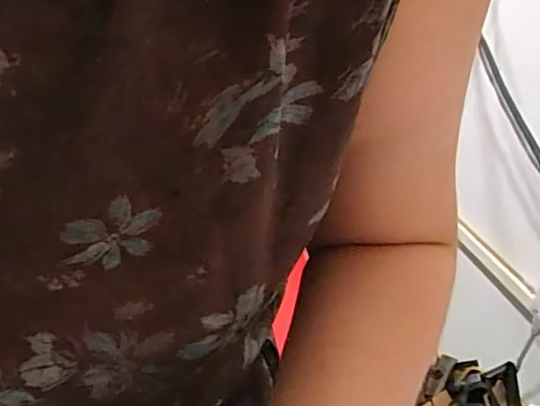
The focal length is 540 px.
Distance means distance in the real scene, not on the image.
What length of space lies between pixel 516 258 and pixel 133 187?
876 mm

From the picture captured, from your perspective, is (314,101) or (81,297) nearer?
(314,101)

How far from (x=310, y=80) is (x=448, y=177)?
0.512 feet

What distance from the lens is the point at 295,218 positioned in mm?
216

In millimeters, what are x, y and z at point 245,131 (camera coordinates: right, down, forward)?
(-8, -24, 180)

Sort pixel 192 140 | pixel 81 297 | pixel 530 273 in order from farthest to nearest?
pixel 530 273 > pixel 81 297 > pixel 192 140

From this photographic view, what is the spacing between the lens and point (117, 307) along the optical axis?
214 mm

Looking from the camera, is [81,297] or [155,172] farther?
[81,297]

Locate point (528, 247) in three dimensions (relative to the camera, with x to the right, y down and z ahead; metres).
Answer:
(0.432, 0.072, 0.902)

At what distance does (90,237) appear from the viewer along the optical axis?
201 mm

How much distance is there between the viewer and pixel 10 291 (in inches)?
8.33

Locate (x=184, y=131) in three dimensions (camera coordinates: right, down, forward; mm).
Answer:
(-30, -25, 187)

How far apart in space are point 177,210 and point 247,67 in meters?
0.059

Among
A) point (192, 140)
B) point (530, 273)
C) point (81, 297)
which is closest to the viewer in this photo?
point (192, 140)

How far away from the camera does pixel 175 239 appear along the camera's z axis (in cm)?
20.1

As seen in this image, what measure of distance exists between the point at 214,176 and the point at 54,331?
0.307ft

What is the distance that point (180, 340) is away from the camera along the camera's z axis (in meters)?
0.214

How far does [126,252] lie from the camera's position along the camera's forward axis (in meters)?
0.207

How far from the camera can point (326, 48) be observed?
181 millimetres

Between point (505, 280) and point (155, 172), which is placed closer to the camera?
point (155, 172)

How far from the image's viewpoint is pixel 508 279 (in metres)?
0.939

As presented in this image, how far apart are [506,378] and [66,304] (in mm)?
869
